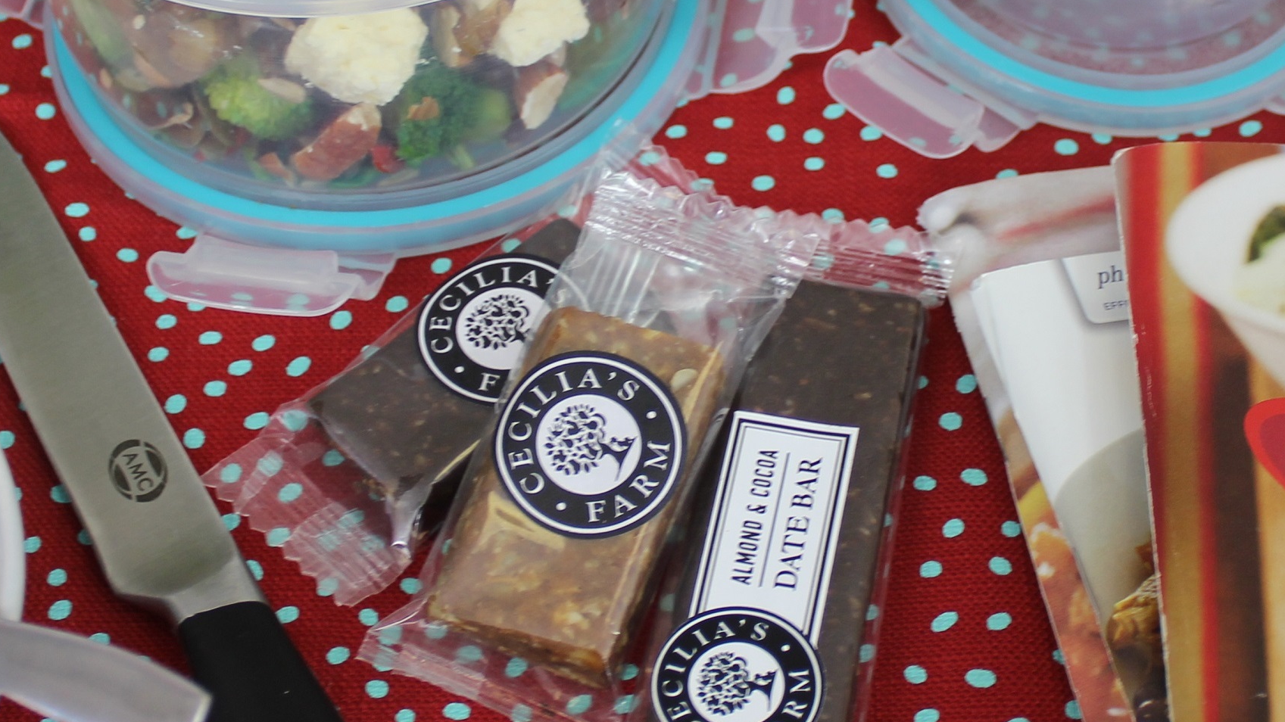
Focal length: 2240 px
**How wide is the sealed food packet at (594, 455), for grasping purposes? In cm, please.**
3.8 cm

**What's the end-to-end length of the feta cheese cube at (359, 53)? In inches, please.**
1.0 in

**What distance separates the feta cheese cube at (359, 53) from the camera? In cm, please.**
43.1 cm

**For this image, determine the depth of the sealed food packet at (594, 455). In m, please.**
0.407 m

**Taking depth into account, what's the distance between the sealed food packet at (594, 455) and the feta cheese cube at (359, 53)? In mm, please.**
90 mm

